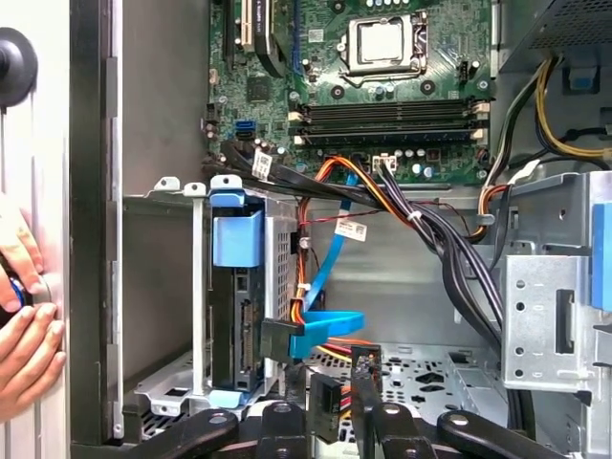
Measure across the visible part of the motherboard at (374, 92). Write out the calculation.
Real size ≈ 24.3 cm
Edge pixels: (209, 92), (491, 92)
Size in the image = 491 - 209 = 282 px
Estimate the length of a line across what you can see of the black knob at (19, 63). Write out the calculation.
Real size ≈ 7.4 cm
Edge pixels: (19, 32), (19, 102)
Size in the image = 102 - 32 = 70 px
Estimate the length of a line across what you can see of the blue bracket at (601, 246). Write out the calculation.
Real size ≈ 4.4 cm
Edge pixels: (601, 204), (601, 309)
Size in the image = 309 - 204 = 105 px
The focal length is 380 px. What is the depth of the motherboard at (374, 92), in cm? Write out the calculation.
Distance = focal length · real size / size in the image = 380 · 24.3 / 282 = 32.7 cm
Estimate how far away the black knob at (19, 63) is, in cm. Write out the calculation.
Distance = focal length · real size / size in the image = 380 · 7.4 / 70 = 40.2 cm
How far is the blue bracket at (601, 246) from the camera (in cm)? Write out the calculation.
Distance = focal length · real size / size in the image = 380 · 4.4 / 105 = 15.9 cm
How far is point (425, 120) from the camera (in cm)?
30.9
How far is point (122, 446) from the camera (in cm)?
19.7
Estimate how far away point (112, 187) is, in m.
0.200
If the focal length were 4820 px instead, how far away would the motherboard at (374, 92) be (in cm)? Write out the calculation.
Distance = focal length · real size / size in the image = 4820 · 24.3 / 282 = 415.3 cm
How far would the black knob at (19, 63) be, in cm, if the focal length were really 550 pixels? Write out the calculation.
Distance = focal length · real size / size in the image = 550 · 7.4 / 70 = 58.1 cm
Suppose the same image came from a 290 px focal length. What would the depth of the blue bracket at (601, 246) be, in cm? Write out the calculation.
Distance = focal length · real size / size in the image = 290 · 4.4 / 105 = 12.2 cm
